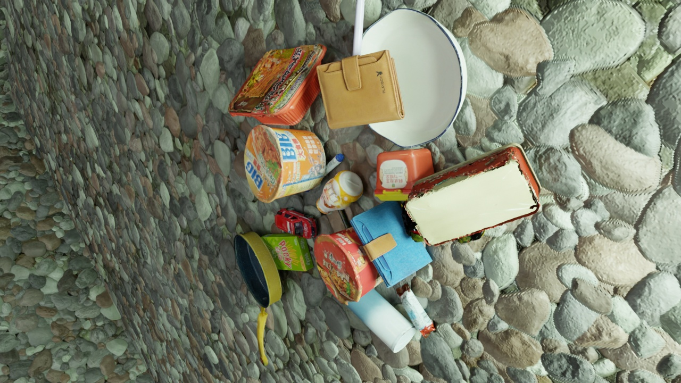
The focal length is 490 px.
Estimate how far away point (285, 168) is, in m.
0.91
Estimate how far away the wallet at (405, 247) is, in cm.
83.5
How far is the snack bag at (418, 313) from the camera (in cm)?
89.8
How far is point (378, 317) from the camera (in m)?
0.93
